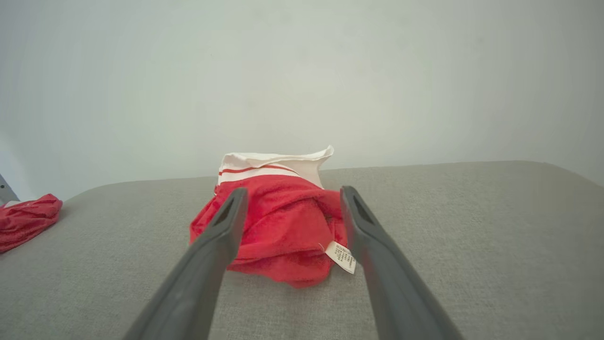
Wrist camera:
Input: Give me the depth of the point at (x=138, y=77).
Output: The point at (x=138, y=77) sits about 61.1 cm away.
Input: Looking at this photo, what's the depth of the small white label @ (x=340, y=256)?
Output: Roughly 22.1 cm.
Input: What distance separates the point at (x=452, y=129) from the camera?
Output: Close to 54.3 cm.
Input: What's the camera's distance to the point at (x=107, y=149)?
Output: The depth is 72.9 cm.
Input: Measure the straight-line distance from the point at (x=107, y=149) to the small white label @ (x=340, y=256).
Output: Around 86.5 cm, point to point.
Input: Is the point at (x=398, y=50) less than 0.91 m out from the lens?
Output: Yep.
